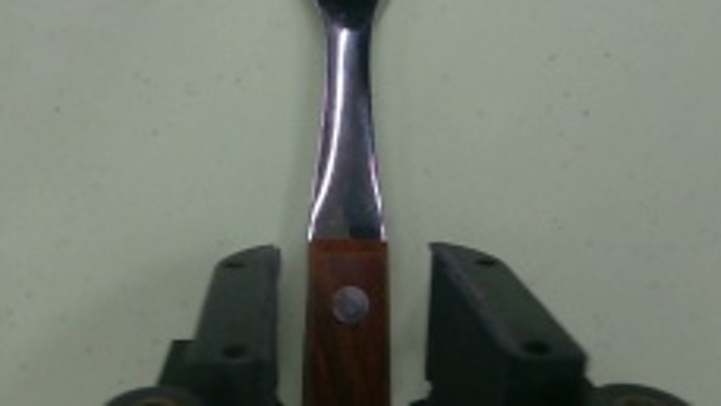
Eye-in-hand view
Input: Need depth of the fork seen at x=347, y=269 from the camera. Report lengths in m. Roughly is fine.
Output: roughly 0.10 metres
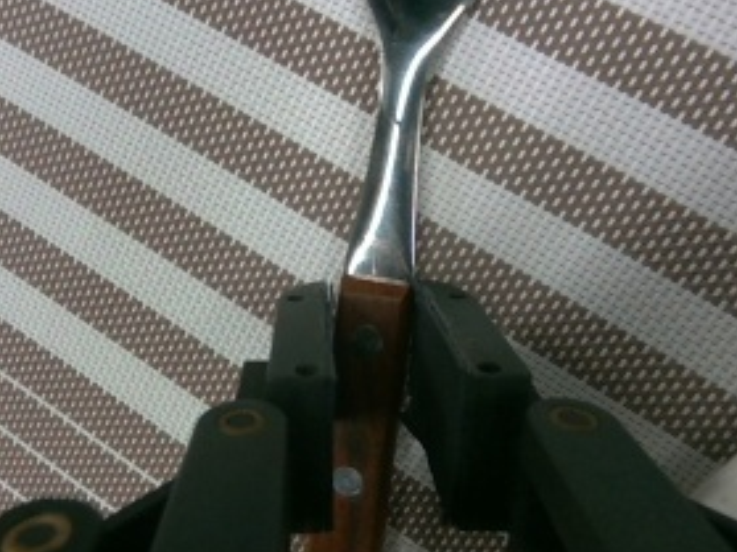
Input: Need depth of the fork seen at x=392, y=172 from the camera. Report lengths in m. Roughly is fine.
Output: roughly 0.09 metres
